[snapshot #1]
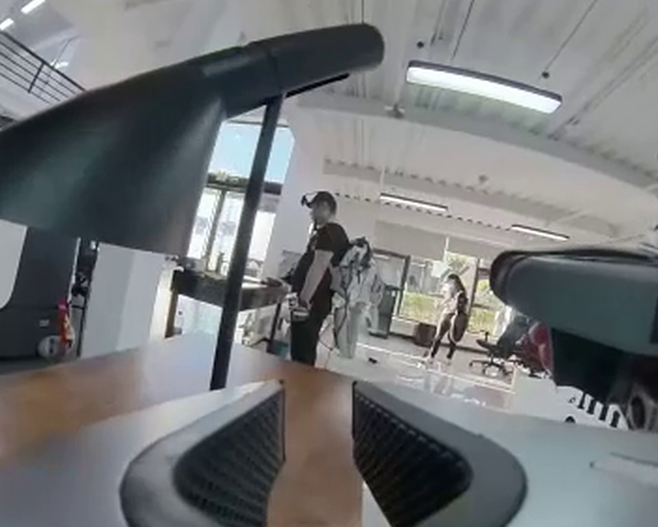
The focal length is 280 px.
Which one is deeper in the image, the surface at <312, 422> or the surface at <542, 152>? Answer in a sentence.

The surface at <542, 152> lies farther out.

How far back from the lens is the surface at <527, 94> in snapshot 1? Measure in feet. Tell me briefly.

Somewhere near 5.3 ft.

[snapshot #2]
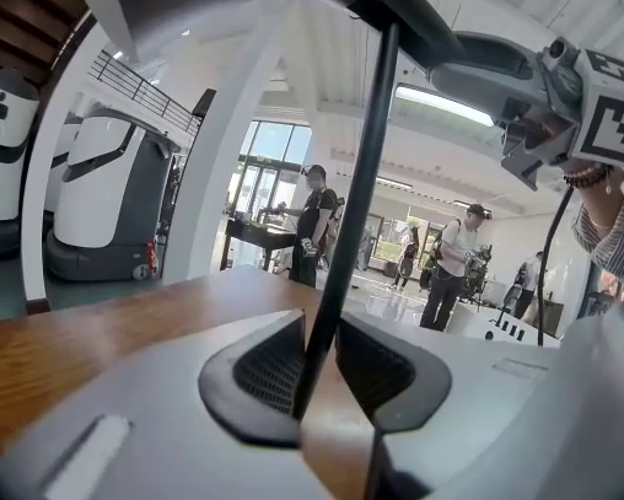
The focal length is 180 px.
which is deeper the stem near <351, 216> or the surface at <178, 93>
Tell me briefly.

The surface at <178, 93>.

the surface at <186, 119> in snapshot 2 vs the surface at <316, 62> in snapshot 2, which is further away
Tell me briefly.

The surface at <186, 119> in snapshot 2.

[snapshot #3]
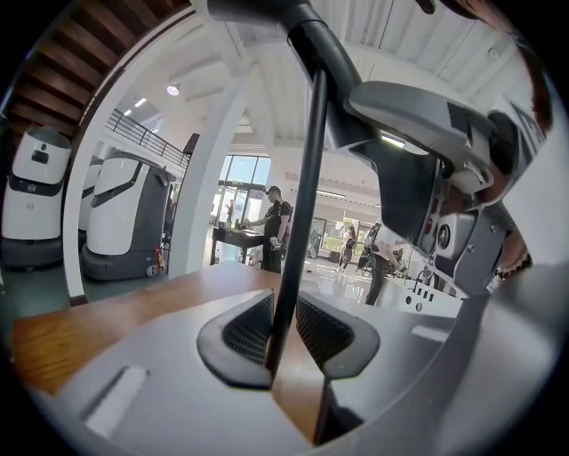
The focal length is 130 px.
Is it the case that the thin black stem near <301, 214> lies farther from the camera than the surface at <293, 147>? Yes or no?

no

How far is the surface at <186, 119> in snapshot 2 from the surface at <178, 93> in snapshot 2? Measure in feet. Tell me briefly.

Looks like 3.2 ft.

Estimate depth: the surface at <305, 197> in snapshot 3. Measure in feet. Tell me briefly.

0.3 ft from the camera.

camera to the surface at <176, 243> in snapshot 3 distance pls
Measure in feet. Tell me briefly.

Roughly 3.3 ft.

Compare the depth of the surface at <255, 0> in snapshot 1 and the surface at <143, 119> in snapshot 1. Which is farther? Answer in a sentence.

The surface at <255, 0> in snapshot 1 is farther.

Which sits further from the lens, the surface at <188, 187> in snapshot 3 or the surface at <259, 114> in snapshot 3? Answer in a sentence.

The surface at <259, 114> in snapshot 3 sits farther back.

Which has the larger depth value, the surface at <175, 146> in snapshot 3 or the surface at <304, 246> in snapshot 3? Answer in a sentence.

I think the surface at <175, 146> in snapshot 3.

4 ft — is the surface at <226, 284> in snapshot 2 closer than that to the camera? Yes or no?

yes

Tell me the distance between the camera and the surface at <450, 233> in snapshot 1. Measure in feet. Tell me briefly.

About 15.2 ft from the camera.

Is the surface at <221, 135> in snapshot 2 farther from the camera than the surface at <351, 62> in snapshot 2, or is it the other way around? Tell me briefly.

The surface at <351, 62> in snapshot 2.

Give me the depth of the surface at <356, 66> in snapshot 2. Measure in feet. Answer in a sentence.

That's 4.8 ft.

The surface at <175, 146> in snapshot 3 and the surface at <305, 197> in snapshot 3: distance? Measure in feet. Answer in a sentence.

It comes to 27.6 ft.

